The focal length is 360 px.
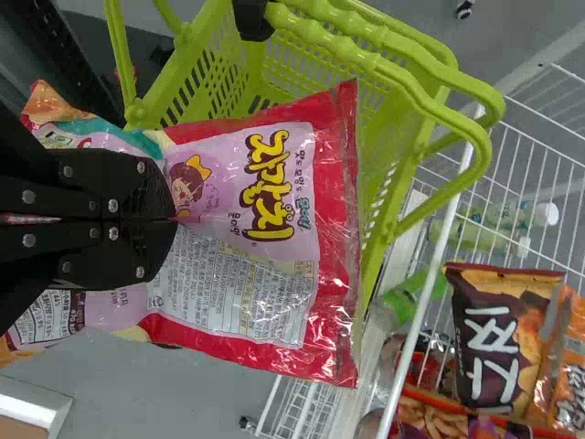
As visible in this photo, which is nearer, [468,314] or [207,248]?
[207,248]

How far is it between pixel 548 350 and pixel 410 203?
422 millimetres

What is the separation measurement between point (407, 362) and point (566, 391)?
0.508 feet

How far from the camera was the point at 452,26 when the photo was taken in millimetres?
1351

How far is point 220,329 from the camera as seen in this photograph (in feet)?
0.599

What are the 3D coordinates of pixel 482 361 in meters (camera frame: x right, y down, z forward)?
(0.199, 0.155, 0.383)

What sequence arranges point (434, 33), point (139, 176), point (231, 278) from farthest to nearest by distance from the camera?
point (434, 33) → point (231, 278) → point (139, 176)

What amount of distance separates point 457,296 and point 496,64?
1322mm

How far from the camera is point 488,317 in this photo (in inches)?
15.06

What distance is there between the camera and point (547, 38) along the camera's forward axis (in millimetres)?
1455

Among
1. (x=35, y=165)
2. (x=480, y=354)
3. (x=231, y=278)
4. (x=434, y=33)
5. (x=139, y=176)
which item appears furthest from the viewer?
(x=434, y=33)

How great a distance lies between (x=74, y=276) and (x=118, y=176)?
0.040 meters

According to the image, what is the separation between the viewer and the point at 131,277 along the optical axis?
139mm

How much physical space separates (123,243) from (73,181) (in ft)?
0.100

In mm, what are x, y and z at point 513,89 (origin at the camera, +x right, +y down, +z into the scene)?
(284, -168, 467)

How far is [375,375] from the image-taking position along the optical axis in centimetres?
66.5

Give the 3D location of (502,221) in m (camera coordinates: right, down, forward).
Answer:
(0.385, 0.008, 0.670)

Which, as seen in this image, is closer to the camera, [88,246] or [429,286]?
[88,246]

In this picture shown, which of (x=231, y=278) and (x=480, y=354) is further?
(x=480, y=354)

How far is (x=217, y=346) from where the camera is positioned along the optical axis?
18.3 centimetres

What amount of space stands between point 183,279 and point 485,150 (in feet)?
0.605

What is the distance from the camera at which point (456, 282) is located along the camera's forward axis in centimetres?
40.2

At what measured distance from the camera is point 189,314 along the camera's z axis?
182 mm
